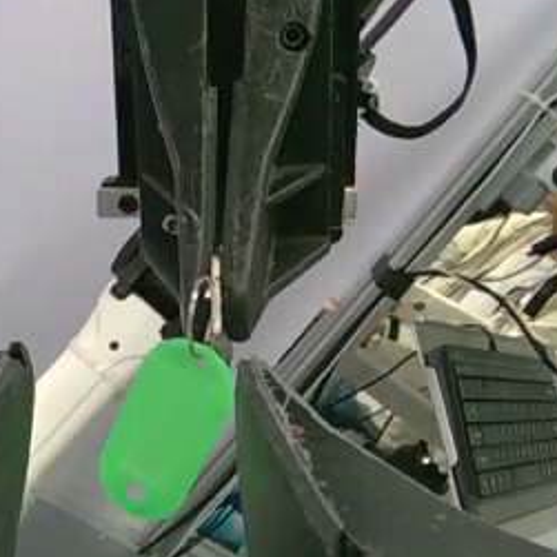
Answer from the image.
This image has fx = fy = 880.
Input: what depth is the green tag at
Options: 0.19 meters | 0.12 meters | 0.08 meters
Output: 0.19 meters
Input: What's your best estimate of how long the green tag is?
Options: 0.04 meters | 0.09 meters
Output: 0.04 meters
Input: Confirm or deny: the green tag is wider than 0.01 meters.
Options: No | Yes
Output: Yes
